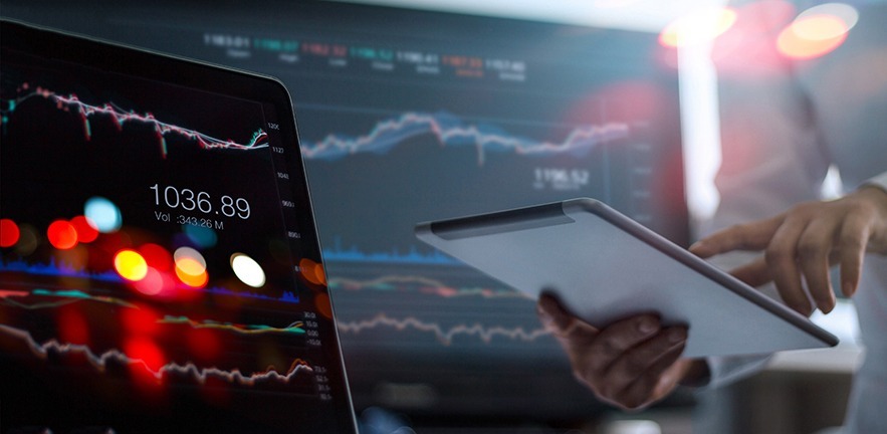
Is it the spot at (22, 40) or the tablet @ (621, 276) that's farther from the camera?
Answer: The tablet @ (621, 276)
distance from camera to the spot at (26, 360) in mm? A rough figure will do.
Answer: ~598 millimetres
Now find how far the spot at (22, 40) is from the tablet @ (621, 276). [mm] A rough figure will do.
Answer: ~377 millimetres
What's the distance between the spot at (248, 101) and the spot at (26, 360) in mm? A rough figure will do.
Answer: ~187 millimetres
